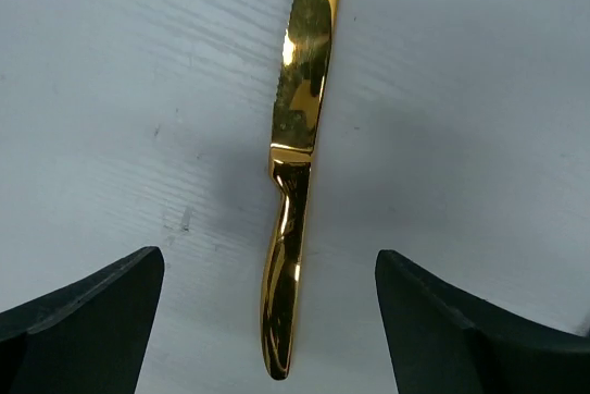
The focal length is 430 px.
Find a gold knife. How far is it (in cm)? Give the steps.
Position in the image: (291, 191)
Edges: (270, 154), (313, 160)
Size in pixels = √((313 - 270)² + (160 - 154)²) = 43 px
Physical size ≈ 1.8 cm
Distance from the camera = focal length × physical size / size in pixels = 430 × 1.8 / 43 = 18.0 cm
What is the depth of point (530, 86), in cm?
16.8
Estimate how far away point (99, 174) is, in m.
0.19
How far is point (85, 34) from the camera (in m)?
0.17
